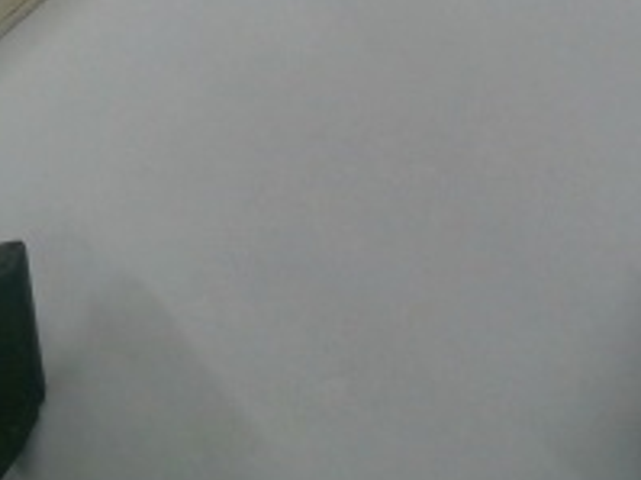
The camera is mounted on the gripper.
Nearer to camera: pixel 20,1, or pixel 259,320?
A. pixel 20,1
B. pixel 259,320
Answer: B
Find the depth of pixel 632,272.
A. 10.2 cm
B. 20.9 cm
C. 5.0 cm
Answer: A
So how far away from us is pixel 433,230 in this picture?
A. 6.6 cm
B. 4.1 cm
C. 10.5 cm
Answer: C
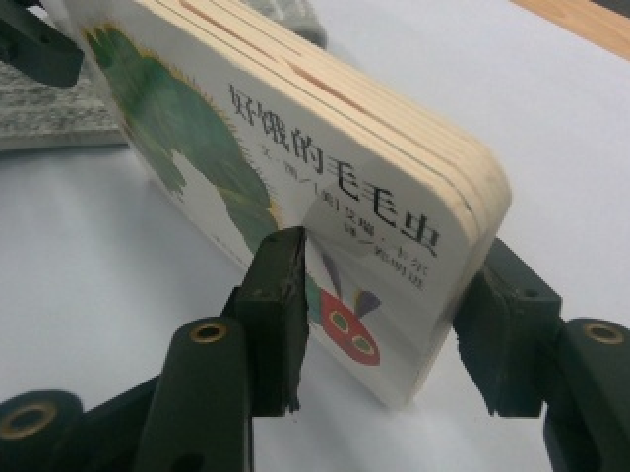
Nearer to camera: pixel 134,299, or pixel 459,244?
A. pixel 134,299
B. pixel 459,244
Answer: B
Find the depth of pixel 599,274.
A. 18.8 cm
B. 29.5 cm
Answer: A
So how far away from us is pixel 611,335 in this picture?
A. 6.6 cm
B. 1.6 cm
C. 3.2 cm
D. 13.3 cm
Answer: A
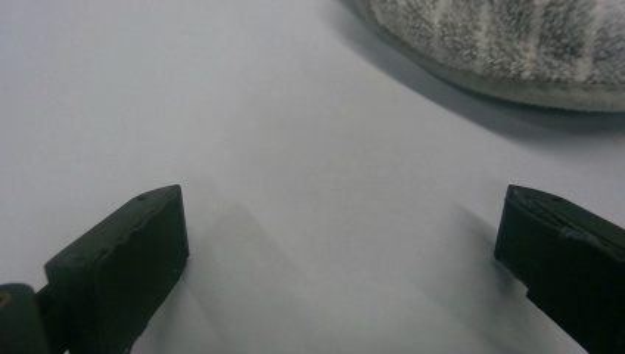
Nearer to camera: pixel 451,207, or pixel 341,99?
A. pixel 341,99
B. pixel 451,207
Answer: B
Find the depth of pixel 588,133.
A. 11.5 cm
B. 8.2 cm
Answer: A
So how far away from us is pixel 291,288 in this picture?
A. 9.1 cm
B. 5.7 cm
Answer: A
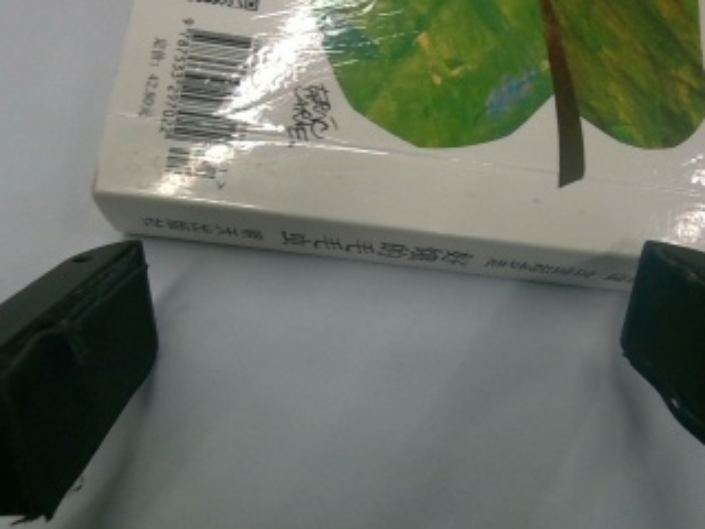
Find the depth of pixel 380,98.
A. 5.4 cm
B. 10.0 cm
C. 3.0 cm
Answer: B
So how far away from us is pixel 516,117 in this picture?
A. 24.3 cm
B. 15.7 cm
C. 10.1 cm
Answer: C
